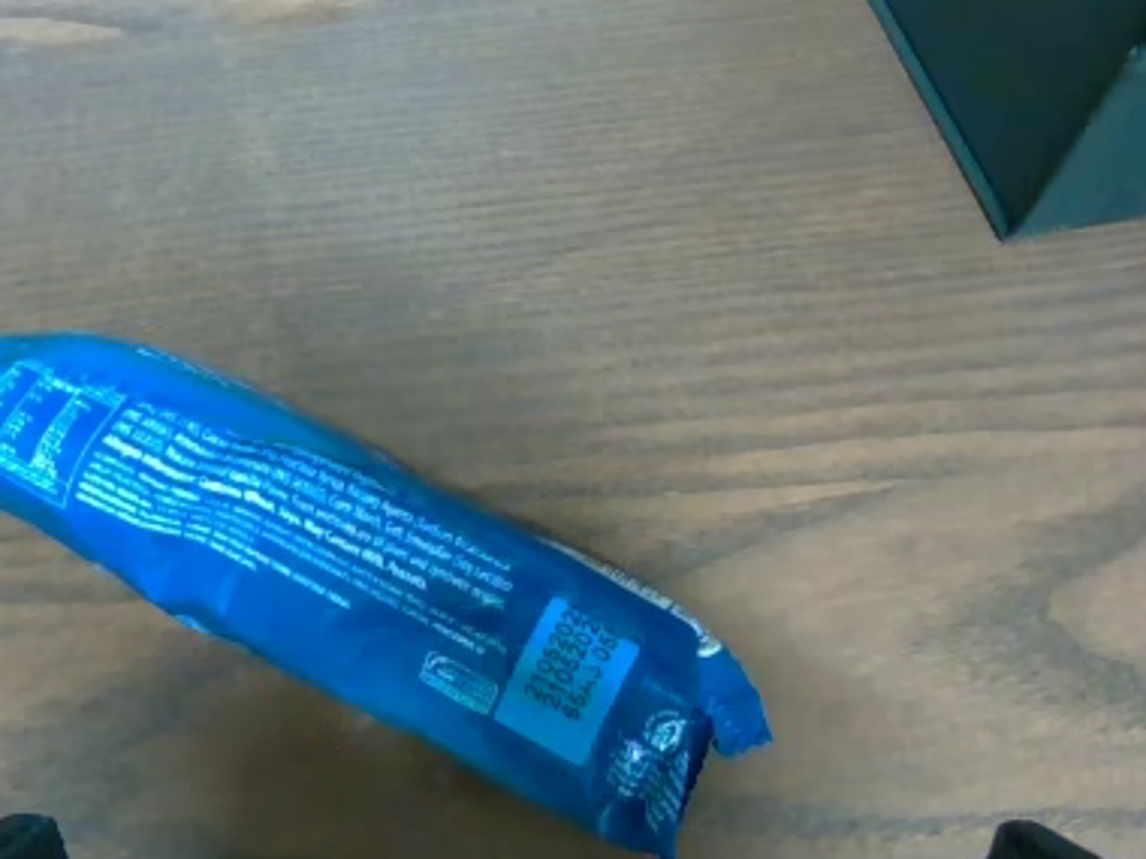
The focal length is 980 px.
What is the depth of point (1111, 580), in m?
0.212
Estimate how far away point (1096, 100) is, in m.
0.206
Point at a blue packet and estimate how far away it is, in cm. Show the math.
Location: (490, 640)
Endpoints: (256, 652), (363, 446)
Apparent span = √((363 − 256)² + (652 − 446)²) = 232 px
Real span ≈ 4.3 cm
Distance = focal length × real span ÷ apparent span = 980 × 4.3 ÷ 232 = 18.2 cm
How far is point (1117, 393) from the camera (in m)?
0.232
